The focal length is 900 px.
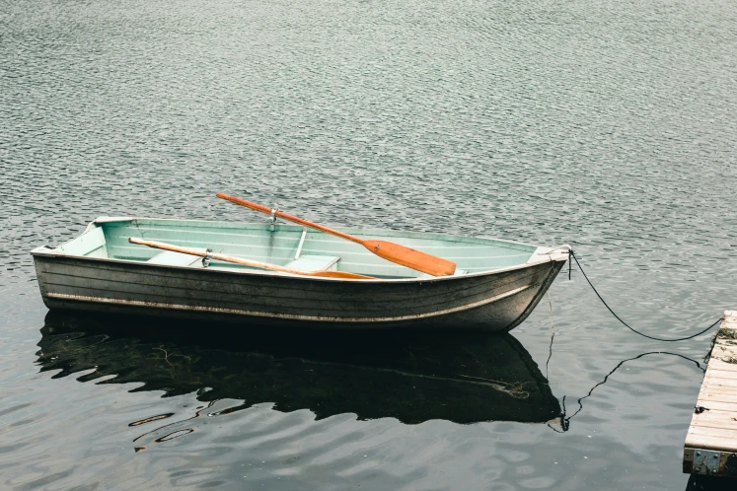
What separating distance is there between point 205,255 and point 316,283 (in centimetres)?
246

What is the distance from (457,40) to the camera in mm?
41507

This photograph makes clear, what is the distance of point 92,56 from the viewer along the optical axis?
38.6 metres

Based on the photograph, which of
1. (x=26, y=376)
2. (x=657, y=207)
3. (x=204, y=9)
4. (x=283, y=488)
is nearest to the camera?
(x=283, y=488)

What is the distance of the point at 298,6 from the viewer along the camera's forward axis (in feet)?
160

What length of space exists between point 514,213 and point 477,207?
3.29 ft

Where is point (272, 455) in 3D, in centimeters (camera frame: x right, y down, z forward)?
(-128, 280, 1206)

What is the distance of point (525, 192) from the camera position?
2311 cm

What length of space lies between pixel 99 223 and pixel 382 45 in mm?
25143

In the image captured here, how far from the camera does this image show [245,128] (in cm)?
2923

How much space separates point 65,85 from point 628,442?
28.1 m

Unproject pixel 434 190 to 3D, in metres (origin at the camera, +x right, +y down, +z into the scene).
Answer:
(1.72, -1.43, 23.49)

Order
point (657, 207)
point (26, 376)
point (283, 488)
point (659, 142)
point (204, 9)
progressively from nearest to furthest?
point (283, 488) < point (26, 376) < point (657, 207) < point (659, 142) < point (204, 9)

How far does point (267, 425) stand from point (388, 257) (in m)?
4.09

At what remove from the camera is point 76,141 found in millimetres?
27665

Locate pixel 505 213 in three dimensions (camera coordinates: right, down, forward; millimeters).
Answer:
(3295, -770, 21633)

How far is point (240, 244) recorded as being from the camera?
1755 cm

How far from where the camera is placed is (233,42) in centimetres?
4121

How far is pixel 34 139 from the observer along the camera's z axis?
91.0ft

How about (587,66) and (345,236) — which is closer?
(345,236)

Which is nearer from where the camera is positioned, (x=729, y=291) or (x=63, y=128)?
(x=729, y=291)

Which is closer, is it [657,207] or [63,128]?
[657,207]

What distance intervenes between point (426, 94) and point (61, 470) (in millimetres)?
23979
